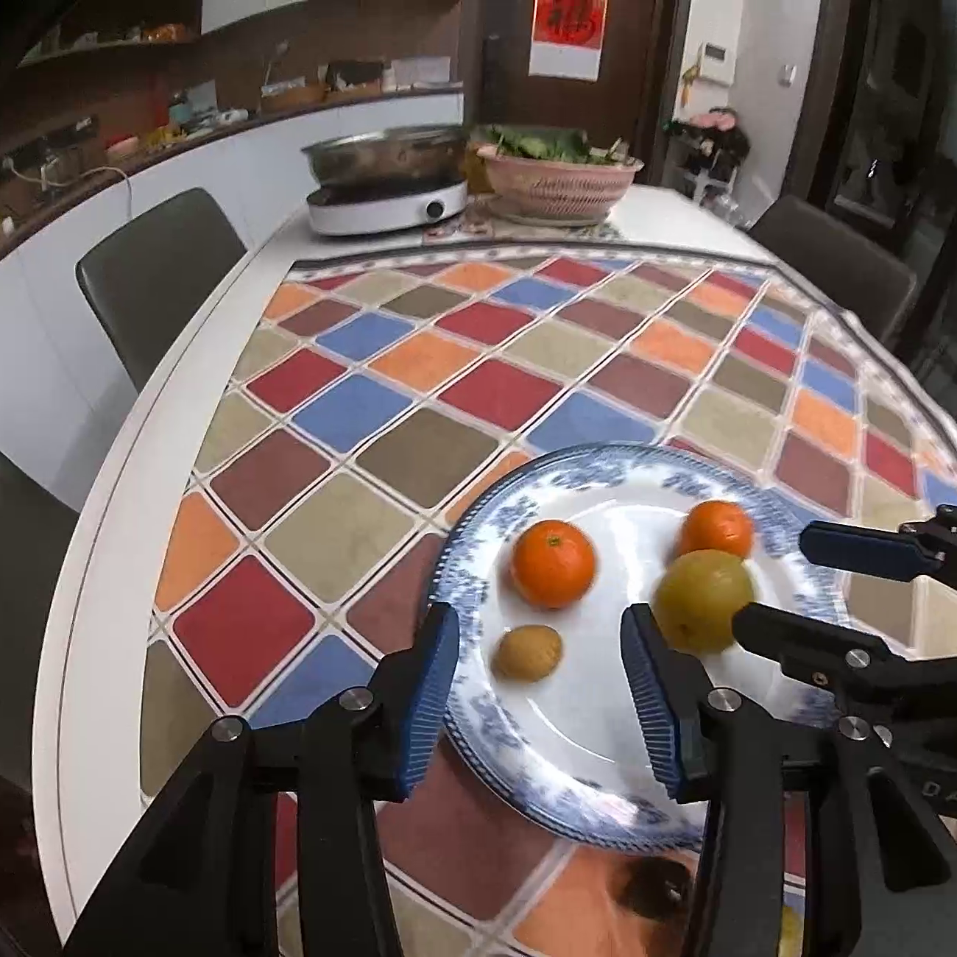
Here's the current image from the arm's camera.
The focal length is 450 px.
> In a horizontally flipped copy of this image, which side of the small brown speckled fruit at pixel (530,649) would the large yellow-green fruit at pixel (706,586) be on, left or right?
left
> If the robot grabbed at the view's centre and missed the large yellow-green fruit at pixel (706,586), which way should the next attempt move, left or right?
right
